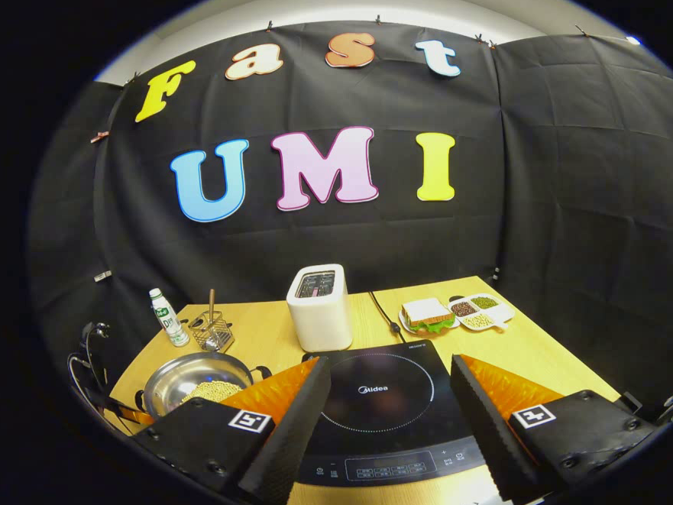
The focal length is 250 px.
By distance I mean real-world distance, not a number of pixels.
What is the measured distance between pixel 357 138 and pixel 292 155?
24.3 centimetres

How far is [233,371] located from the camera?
461 mm

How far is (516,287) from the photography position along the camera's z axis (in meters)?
0.870

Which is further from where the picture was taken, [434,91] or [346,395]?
[434,91]

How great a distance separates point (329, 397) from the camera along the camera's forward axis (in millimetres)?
350

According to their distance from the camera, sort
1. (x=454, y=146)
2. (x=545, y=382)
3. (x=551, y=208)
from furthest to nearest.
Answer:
(x=454, y=146)
(x=551, y=208)
(x=545, y=382)

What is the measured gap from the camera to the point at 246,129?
76.4 cm

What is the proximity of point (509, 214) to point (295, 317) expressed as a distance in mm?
979

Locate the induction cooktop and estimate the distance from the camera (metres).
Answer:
(386, 414), 0.288 metres

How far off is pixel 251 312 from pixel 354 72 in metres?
1.098

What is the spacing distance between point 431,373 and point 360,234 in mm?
647

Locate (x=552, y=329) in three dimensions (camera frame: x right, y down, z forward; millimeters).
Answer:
(864, 376, 671)

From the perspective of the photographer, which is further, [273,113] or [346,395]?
[273,113]

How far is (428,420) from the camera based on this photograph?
0.255 meters

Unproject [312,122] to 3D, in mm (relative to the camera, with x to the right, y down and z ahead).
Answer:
(-114, -529, 780)

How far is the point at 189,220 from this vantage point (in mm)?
842

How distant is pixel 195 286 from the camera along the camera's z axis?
3.011 feet

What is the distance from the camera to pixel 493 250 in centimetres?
96.7
